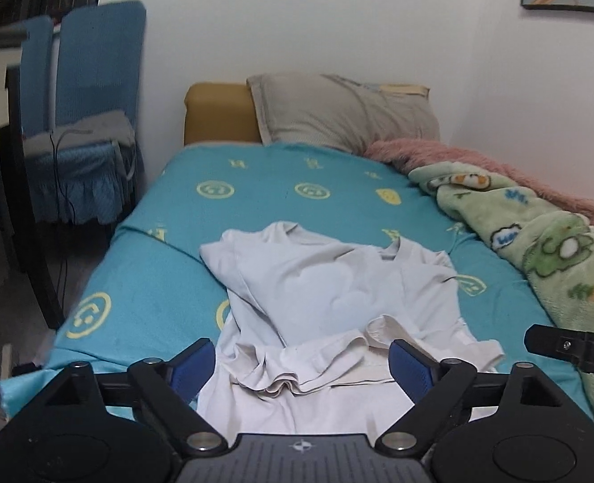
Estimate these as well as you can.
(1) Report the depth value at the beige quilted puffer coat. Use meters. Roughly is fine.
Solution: Not in the image
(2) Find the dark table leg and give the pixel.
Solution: x=27, y=220
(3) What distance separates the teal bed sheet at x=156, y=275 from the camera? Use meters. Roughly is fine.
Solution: 0.40 m
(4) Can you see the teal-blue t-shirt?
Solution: No
